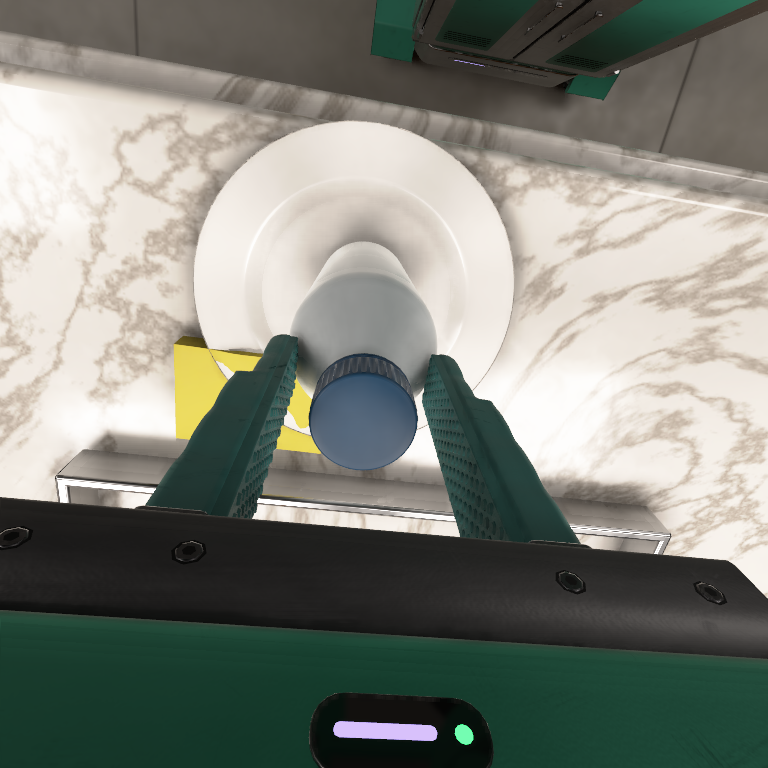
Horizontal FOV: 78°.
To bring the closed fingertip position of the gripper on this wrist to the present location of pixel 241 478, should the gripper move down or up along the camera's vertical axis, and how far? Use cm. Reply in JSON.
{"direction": "down", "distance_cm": 2.7}

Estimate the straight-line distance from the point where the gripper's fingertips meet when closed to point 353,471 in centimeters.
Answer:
27.8

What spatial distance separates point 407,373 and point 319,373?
3.4 centimetres

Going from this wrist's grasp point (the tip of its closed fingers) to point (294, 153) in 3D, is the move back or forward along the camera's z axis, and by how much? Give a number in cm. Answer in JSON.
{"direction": "forward", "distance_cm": 13.2}

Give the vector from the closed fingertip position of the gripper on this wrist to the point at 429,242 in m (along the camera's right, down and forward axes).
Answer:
(0.047, -0.109, 0.173)

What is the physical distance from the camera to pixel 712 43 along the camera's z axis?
3.699 feet

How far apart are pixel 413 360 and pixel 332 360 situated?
34mm

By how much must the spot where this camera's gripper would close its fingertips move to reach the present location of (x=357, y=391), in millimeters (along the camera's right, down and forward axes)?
(2, 8, -68)

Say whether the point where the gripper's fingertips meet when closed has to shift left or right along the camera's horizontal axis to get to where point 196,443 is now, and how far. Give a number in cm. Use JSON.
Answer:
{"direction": "left", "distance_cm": 3.6}

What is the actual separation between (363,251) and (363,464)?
181 millimetres

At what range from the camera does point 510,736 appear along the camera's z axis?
5.0cm

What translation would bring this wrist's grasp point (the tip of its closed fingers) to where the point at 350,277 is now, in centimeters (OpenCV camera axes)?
(-0.5, -4.0, -0.5)

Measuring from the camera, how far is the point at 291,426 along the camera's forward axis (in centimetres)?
42.1

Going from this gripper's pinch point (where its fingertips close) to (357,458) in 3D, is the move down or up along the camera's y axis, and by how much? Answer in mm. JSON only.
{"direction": "down", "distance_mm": 30}

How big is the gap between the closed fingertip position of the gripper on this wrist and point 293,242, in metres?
0.21

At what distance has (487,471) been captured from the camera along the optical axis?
12.2 cm

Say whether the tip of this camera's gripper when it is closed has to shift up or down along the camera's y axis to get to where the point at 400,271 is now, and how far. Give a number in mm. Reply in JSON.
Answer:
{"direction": "up", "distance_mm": 56}

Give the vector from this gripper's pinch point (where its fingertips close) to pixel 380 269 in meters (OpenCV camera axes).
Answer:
(0.008, -0.049, 0.016)

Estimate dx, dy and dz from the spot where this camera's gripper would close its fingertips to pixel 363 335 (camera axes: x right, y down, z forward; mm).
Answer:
(2, -12, -33)

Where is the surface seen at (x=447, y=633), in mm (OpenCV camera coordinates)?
(8, 33, 62)
